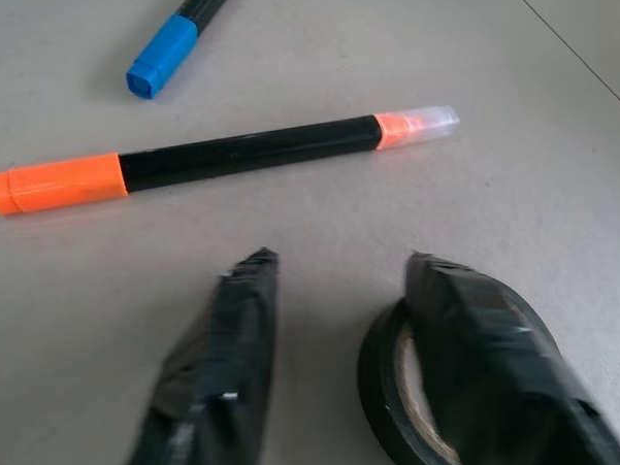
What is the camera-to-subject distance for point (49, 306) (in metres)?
0.096

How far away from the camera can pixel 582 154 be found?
162mm

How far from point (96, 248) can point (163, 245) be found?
17 mm

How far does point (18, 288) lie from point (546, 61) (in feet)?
0.727

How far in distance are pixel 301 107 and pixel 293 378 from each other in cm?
9.2

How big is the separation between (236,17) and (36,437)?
15.3cm

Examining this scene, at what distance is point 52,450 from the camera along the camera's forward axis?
0.082 m

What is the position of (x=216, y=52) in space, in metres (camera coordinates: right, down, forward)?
(-0.034, -0.067, 0.149)

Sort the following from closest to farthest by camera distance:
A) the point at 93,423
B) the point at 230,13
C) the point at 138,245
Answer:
1. the point at 93,423
2. the point at 138,245
3. the point at 230,13

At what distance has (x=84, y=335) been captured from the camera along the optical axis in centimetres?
9.4

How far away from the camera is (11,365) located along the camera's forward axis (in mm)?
89

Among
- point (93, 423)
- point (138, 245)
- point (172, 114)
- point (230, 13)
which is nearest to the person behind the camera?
point (93, 423)

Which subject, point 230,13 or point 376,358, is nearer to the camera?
point 376,358

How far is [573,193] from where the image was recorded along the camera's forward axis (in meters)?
0.151

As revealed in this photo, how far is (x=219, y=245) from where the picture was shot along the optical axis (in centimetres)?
11.3

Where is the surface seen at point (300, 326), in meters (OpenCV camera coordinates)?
(-0.002, 0.024, 0.105)

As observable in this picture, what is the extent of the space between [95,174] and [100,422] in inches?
2.40

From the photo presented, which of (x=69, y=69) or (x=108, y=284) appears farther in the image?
(x=69, y=69)

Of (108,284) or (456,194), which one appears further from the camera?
(456,194)

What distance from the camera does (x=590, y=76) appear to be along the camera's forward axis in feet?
0.622

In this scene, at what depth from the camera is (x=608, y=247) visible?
142 millimetres

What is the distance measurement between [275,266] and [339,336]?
1.22 inches

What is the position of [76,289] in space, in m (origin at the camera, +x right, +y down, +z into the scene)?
(-0.058, 0.014, 0.099)
